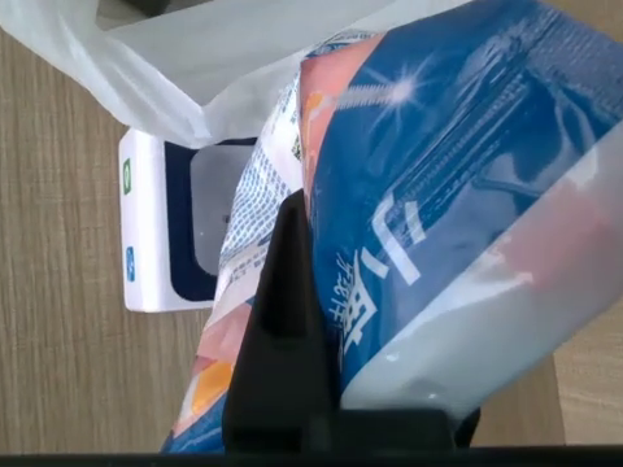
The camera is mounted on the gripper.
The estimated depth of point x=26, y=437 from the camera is 8 inches.
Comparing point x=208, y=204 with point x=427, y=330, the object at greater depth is point x=208, y=204.
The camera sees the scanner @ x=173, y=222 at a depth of 7 inches.
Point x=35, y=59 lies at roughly 9 inches from the camera.
